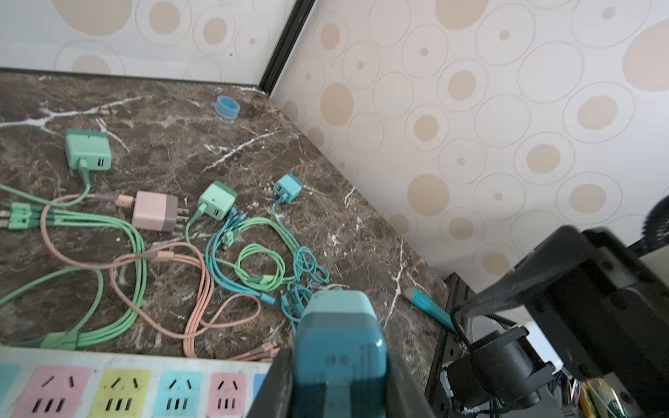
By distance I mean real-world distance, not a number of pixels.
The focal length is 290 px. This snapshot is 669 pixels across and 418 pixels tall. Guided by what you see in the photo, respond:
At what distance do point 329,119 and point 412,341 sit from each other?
56.1cm

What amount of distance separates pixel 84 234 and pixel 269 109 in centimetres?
50.6

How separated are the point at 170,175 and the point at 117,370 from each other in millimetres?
265

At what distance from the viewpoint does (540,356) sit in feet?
1.302

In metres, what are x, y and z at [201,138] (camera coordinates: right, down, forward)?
(-0.241, -0.120, 0.518)

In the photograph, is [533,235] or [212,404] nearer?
[212,404]

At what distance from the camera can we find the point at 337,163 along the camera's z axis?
2.699 ft

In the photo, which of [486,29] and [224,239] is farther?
[486,29]

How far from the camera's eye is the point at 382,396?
8.0 cm

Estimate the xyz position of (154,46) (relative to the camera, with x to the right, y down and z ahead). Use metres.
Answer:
(-0.348, -0.294, 0.548)

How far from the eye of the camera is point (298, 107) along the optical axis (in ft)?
2.732

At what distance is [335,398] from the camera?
3.05 inches

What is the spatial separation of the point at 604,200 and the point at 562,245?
1.859 ft

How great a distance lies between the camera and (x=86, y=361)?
23.1cm

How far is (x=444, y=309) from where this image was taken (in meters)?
0.615

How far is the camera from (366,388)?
7.9 centimetres

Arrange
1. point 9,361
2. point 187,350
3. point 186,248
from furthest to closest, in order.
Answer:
point 186,248 → point 187,350 → point 9,361
